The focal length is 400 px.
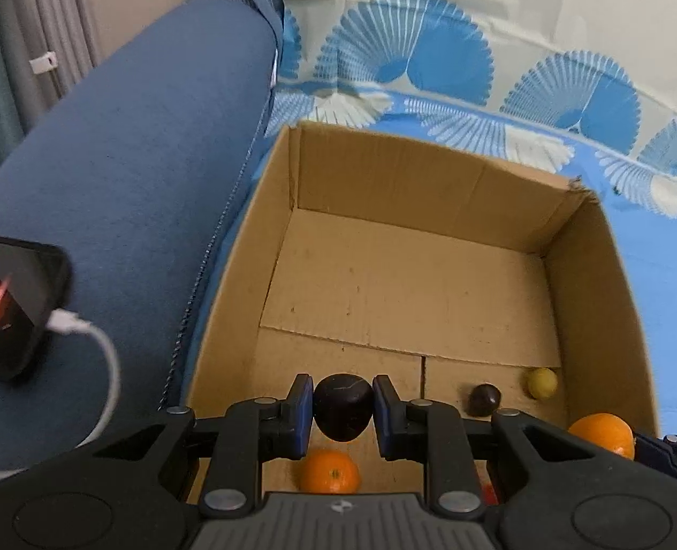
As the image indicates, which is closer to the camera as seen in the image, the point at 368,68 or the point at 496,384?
the point at 496,384

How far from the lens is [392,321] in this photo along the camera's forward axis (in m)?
0.322

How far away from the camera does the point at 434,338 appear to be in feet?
1.041

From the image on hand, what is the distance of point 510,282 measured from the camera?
0.355m

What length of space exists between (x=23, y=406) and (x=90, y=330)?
55 mm

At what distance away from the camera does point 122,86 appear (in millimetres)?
288

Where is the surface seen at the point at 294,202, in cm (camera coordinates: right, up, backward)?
(-4.2, 6.8, -36.9)

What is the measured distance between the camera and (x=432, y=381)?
298mm

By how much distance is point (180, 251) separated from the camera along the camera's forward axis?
0.868ft

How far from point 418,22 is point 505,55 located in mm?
135

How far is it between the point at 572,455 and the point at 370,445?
212 millimetres

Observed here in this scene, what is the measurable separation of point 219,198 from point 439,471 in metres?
0.310

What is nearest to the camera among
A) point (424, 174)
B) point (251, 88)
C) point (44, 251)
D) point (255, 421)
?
point (255, 421)

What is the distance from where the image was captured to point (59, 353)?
158 mm

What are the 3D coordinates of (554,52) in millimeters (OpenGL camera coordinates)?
(317, 334, -458)

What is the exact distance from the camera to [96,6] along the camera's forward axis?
0.597 meters

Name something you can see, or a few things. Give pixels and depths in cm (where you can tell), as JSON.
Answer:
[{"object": "white charging cable", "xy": [114, 374]}, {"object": "open brown cardboard box", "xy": [591, 256], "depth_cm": 29.3}, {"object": "blue sofa", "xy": [104, 186], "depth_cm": 22.5}, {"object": "dark round plum-like fruit", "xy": [342, 407], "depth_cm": 13.1}]

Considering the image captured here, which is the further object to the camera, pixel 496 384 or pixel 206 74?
pixel 206 74
